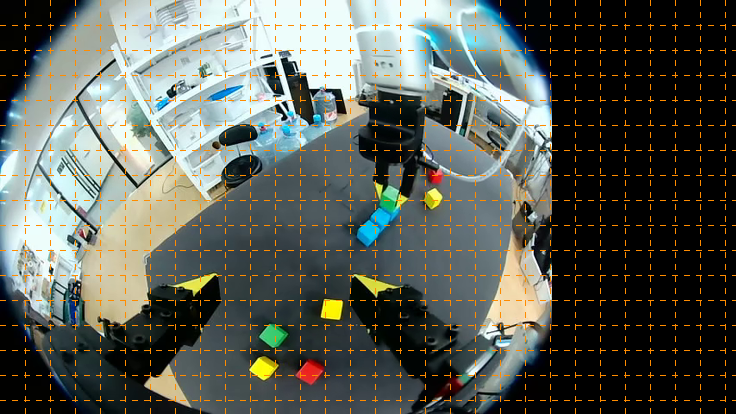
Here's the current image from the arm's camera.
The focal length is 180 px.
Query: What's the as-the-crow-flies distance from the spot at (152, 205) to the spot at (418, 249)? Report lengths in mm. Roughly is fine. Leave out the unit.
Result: 2612
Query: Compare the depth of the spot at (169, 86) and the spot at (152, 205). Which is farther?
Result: spot at (152, 205)
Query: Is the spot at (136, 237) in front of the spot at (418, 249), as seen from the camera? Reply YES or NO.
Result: NO
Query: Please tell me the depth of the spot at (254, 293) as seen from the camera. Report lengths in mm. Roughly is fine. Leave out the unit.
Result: 309
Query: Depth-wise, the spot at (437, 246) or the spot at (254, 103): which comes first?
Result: spot at (437, 246)
